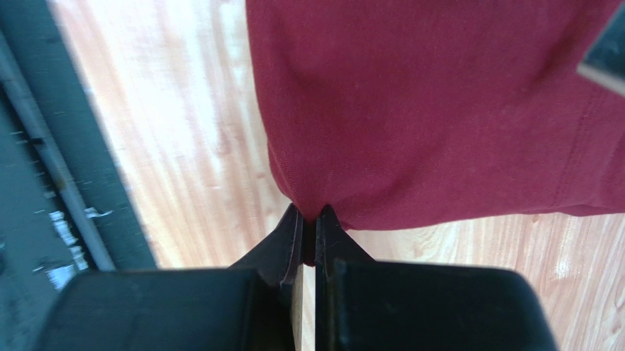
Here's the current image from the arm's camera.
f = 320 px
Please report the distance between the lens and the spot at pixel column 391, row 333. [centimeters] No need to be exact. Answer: 3 cm
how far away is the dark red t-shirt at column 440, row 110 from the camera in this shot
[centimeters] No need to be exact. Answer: 17 cm
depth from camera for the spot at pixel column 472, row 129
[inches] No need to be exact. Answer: 7 in
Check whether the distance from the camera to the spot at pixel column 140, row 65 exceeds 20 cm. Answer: no
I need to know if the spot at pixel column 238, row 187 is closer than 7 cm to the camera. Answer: no
